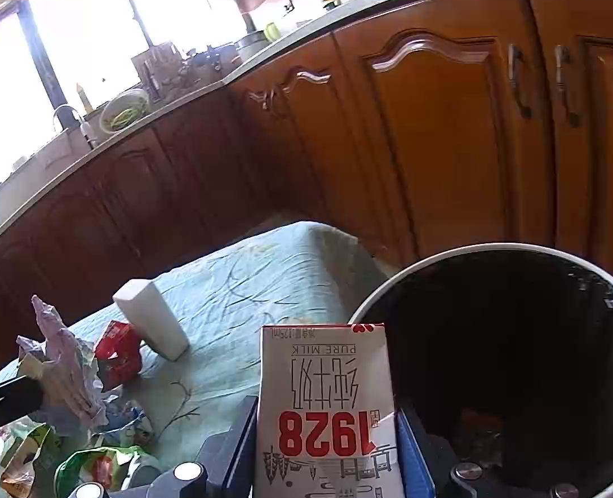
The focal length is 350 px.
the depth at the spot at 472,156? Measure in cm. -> 53.8 centimeters.
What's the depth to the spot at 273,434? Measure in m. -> 0.097 meters.
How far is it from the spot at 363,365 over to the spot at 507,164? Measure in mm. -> 504 millimeters.
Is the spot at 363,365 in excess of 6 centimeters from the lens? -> Yes.
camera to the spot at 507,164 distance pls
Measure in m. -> 0.478 meters.
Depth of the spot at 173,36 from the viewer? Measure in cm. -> 165.3 centimeters.
